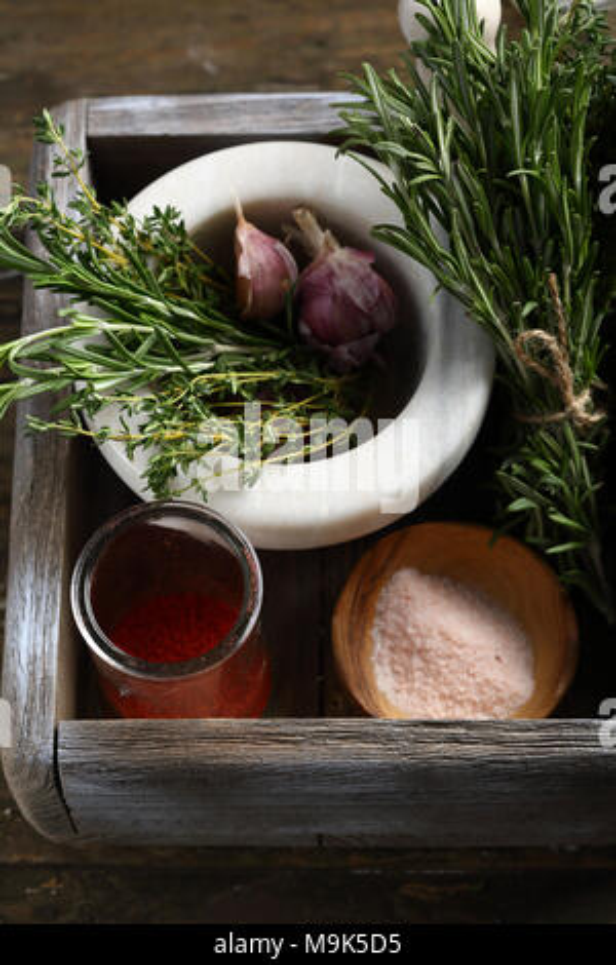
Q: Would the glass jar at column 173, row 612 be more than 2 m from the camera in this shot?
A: no
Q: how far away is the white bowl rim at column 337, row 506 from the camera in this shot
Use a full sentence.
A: The distance from the camera to the white bowl rim at column 337, row 506 is 0.662 m.
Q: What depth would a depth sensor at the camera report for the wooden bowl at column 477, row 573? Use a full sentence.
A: The wooden bowl at column 477, row 573 lies at roughly 0.719 m from the camera.
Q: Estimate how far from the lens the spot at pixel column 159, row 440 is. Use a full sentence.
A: Judging by eye, the spot at pixel column 159, row 440 is 0.645 m from the camera.
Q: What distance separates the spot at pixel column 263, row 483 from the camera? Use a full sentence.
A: Seen from the camera, the spot at pixel column 263, row 483 lies at a depth of 0.659 m.
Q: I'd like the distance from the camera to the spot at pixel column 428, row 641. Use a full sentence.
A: The depth of the spot at pixel column 428, row 641 is 0.700 m.
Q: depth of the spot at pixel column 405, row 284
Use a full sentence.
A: In camera coordinates, the spot at pixel column 405, row 284 has a depth of 0.703 m.
